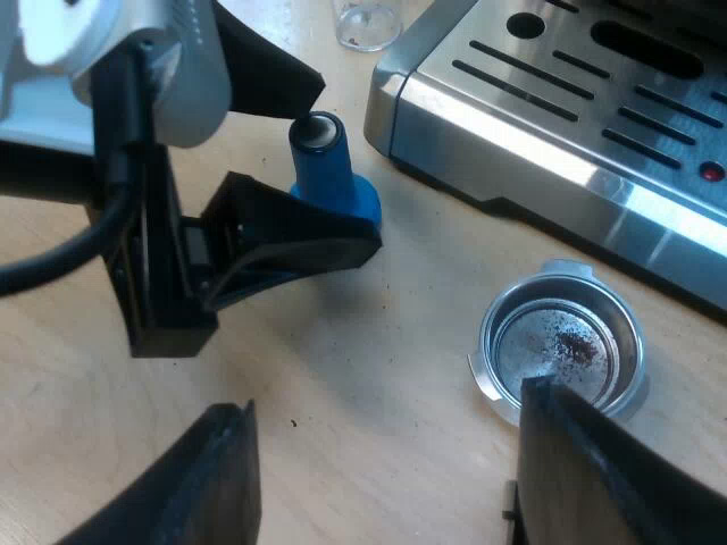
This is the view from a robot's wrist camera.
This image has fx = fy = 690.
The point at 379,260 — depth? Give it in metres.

The depth is 0.351 metres.

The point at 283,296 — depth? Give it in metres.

The depth is 0.344 metres.

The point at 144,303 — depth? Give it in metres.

The depth is 0.195 metres.

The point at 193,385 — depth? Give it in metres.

The depth is 0.325 metres.

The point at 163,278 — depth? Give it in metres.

The depth is 0.197 metres.

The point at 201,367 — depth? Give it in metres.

The depth is 0.329 metres.

